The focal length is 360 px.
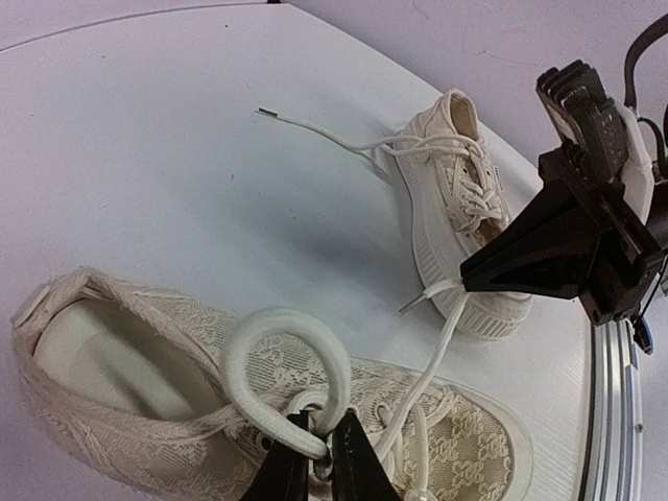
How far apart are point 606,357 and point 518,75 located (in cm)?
48.0

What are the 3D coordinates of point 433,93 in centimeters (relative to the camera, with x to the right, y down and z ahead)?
(18.8, -25.9, 55.7)

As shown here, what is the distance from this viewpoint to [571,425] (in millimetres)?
225

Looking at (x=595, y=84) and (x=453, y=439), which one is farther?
(x=453, y=439)

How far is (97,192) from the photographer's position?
0.199 metres

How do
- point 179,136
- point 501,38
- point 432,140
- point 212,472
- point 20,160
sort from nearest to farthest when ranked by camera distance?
1. point 212,472
2. point 20,160
3. point 179,136
4. point 432,140
5. point 501,38

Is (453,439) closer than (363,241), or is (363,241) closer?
(453,439)

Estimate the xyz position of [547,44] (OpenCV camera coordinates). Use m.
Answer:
(0.380, -0.341, 0.459)

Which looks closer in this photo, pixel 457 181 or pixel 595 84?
pixel 595 84

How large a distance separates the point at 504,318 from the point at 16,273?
30.1cm

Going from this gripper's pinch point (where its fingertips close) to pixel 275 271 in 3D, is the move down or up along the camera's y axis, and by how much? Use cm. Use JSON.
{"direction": "up", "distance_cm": 3.5}

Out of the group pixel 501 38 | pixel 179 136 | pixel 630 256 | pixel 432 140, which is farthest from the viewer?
pixel 501 38

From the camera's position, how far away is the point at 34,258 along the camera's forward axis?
0.155 m

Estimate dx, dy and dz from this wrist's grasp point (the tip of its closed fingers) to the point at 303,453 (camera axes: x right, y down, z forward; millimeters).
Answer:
(-5, -4, -22)

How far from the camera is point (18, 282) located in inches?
5.64

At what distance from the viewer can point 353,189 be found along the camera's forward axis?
0.975 ft

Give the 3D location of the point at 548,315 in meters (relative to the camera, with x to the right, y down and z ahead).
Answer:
(0.222, 0.071, 0.301)

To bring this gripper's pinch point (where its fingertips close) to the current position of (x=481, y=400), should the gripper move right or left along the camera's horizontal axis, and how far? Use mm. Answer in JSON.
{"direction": "right", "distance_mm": 77}

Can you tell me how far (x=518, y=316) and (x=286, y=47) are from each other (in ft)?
1.459

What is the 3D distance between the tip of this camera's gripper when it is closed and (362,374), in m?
0.048

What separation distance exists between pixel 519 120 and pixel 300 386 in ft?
2.072

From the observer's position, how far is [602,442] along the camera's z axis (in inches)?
8.21

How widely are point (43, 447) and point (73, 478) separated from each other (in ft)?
0.065

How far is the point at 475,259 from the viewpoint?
0.191 m

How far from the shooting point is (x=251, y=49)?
15.94 inches

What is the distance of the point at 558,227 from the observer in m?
0.161

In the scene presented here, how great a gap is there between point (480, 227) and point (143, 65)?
35.7 centimetres
